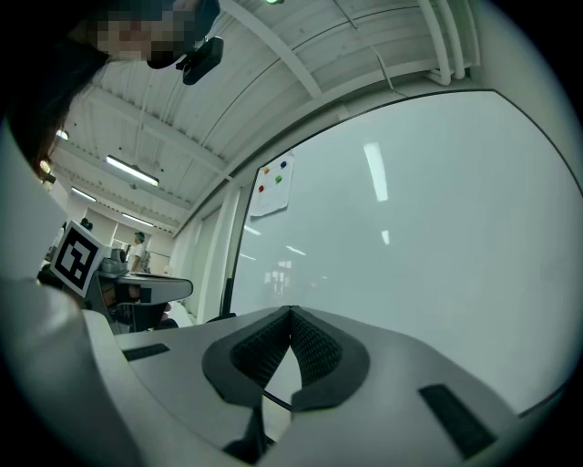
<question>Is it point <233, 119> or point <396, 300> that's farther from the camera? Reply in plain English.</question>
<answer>Point <233, 119> is farther.</answer>
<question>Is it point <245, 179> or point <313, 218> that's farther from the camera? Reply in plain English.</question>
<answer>Point <245, 179> is farther.</answer>
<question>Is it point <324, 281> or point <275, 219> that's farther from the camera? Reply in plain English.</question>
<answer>Point <275, 219> is farther.</answer>
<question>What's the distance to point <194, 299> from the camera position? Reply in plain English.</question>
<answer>Depth: 205.6 cm.</answer>
